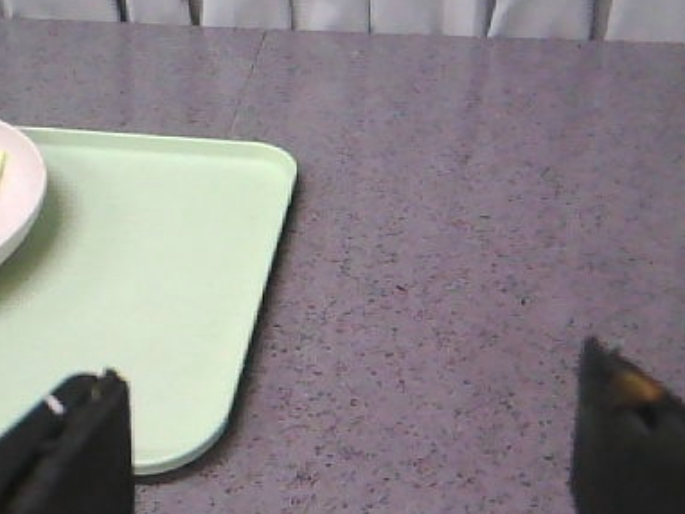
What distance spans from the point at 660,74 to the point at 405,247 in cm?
31.2

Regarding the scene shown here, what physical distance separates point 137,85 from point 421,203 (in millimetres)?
260

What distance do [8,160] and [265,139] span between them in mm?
166

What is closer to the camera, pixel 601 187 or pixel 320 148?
pixel 601 187

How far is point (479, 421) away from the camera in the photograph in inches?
15.79

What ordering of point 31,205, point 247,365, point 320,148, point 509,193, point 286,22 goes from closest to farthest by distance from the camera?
point 247,365, point 31,205, point 509,193, point 320,148, point 286,22

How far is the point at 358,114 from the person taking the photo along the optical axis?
0.629m

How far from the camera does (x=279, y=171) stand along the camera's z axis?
55.5 cm

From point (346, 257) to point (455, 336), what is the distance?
83 millimetres

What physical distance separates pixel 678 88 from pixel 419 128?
210 millimetres

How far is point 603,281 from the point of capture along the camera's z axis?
0.481m

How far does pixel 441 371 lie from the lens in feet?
1.394

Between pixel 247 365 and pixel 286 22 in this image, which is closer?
pixel 247 365

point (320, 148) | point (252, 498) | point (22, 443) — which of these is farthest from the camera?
point (320, 148)

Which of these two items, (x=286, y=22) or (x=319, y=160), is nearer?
(x=319, y=160)

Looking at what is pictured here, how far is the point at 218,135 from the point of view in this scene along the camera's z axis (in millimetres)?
605

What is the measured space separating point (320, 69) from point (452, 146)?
0.151m

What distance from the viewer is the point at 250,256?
48.9 centimetres

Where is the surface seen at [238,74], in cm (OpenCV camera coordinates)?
(-8.2, -14.3, 68.4)

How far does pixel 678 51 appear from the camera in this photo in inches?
28.50

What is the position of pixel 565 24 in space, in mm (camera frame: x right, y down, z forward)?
(187, -195, 734)

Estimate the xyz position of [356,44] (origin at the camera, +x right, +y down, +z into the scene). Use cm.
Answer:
(1.2, -17.8, 72.9)

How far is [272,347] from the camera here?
0.435 meters
